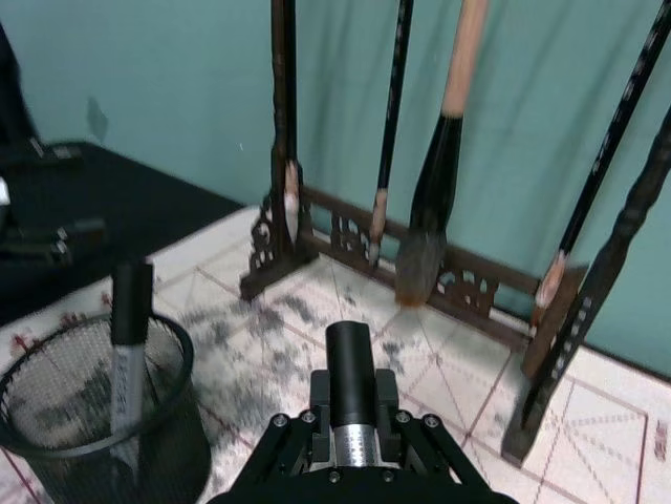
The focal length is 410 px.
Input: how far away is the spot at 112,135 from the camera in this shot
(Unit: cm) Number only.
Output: 67.2
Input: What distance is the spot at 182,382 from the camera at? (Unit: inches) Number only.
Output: 7.8
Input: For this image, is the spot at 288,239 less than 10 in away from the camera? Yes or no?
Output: no
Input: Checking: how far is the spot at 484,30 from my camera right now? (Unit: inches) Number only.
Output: 12.5
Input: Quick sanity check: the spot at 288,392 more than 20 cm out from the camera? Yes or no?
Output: yes
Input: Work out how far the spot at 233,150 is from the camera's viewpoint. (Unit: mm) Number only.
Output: 534
